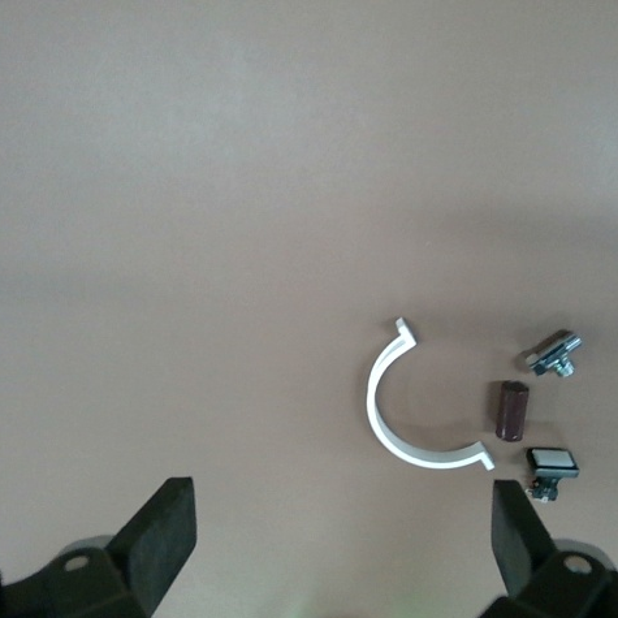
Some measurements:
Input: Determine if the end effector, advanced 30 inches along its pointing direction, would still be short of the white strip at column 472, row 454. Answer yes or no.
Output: no
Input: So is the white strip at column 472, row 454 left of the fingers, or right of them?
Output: right
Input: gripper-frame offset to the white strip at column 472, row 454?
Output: right by 4.7 inches, down by 4.9 inches and forward by 15.3 inches
